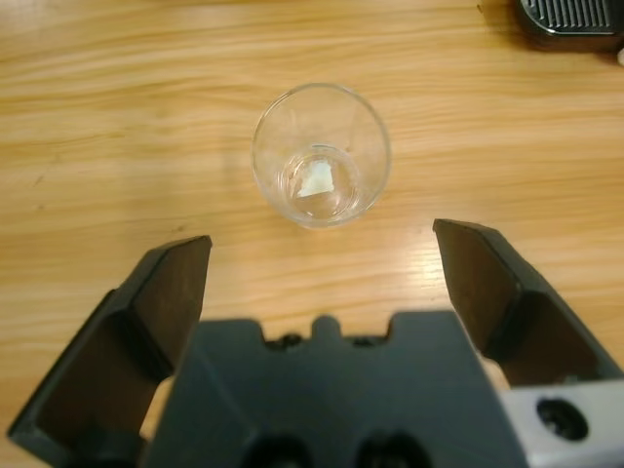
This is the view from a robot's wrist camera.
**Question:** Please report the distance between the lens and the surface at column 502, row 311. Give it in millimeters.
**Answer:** 76

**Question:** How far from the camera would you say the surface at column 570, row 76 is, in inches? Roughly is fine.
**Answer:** 9

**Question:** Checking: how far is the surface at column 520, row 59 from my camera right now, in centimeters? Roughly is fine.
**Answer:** 23

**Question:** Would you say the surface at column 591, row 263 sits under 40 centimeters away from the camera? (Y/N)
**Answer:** Y

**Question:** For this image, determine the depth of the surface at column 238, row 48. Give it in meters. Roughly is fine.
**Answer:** 0.23

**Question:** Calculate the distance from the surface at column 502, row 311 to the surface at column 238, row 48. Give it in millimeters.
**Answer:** 256

